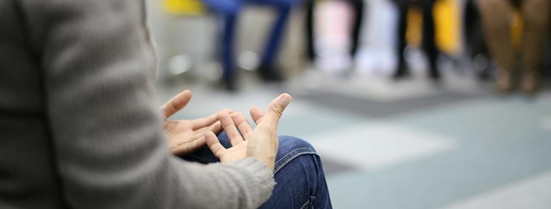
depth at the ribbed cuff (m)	1.45
